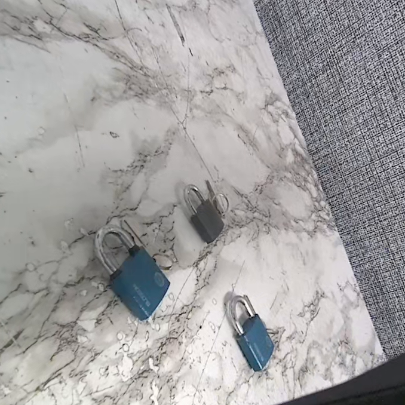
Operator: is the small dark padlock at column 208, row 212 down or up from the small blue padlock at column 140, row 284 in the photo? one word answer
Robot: up
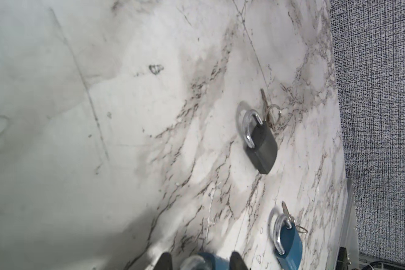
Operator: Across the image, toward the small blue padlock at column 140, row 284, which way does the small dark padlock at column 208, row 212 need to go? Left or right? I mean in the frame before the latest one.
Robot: left
